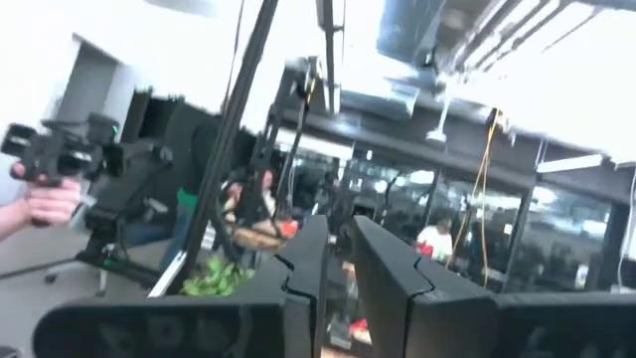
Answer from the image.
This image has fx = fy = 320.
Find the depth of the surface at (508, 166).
4.34 metres
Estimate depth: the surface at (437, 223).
4.35 metres
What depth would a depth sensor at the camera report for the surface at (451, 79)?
3.59 metres
